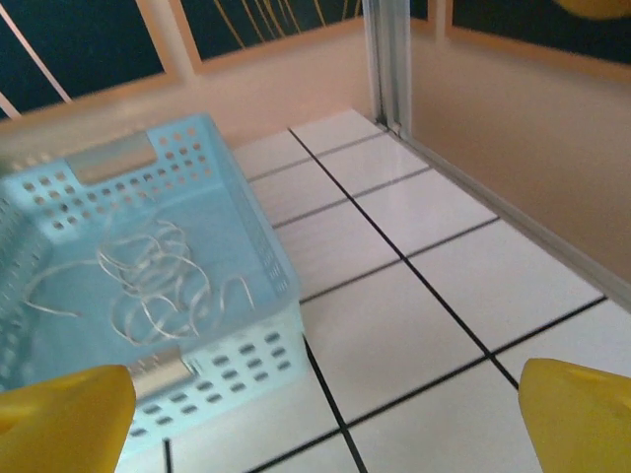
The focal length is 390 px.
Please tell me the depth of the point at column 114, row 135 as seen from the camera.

approximately 457 millimetres

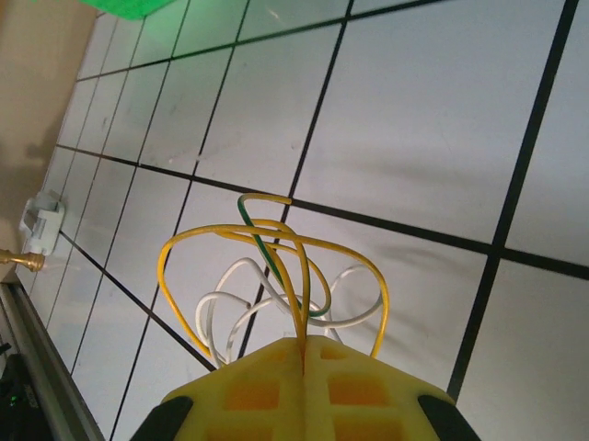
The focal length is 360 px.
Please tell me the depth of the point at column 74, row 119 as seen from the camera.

approximately 502 millimetres

